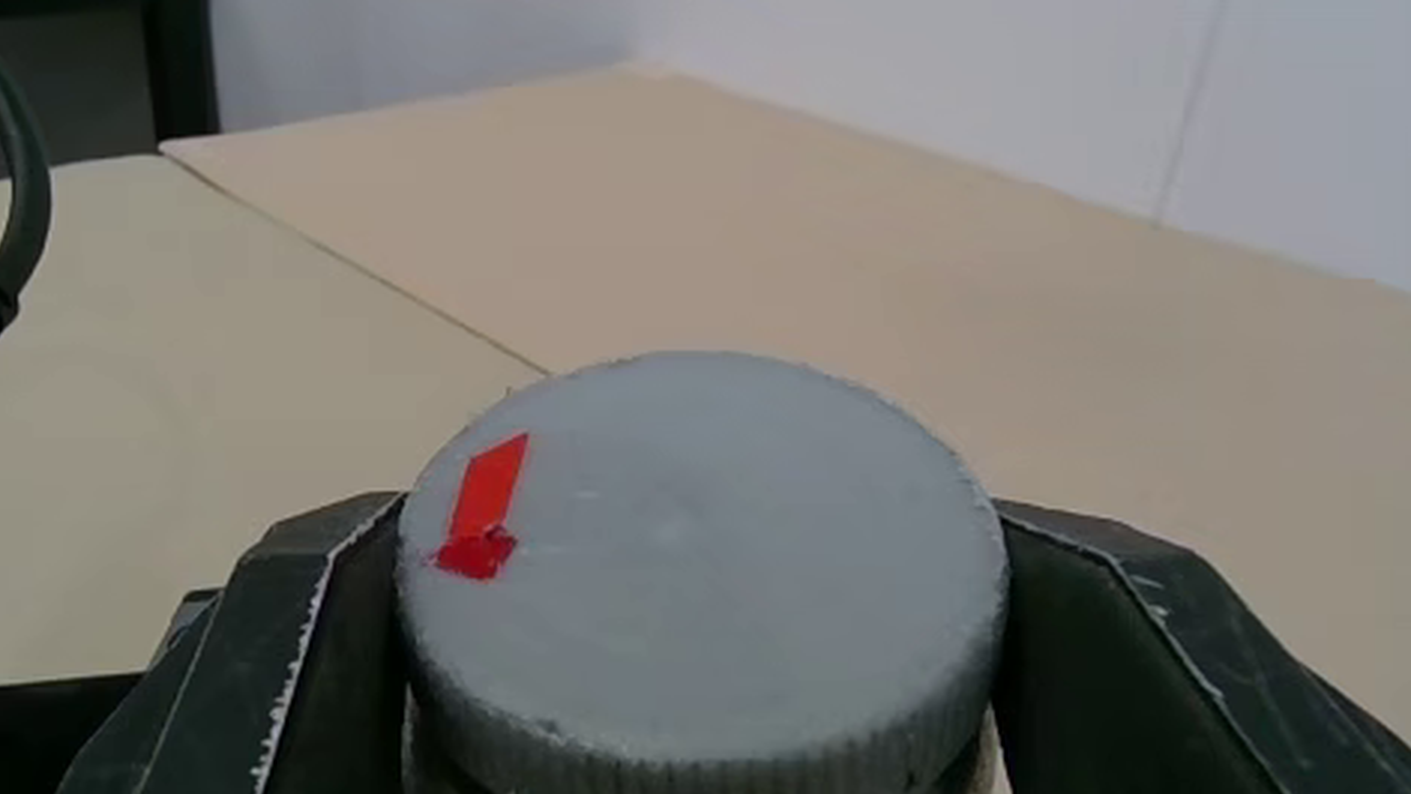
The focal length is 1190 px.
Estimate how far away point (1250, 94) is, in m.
0.58
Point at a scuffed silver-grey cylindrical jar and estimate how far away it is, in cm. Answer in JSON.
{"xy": [705, 585], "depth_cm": 8.5}
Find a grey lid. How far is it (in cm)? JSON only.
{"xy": [732, 639], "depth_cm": 8.1}
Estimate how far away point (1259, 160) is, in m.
0.59
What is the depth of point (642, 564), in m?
0.09
